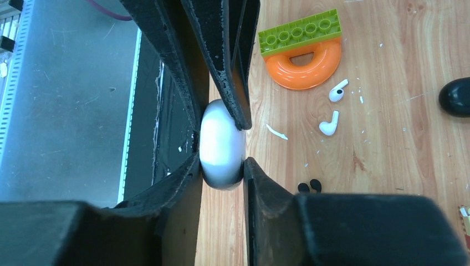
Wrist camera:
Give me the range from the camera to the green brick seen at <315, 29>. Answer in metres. ~0.279 m
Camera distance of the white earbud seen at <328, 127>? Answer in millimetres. ~275 mm
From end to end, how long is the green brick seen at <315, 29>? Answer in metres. ~0.094 m
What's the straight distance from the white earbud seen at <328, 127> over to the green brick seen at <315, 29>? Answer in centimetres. ~11.6 cm
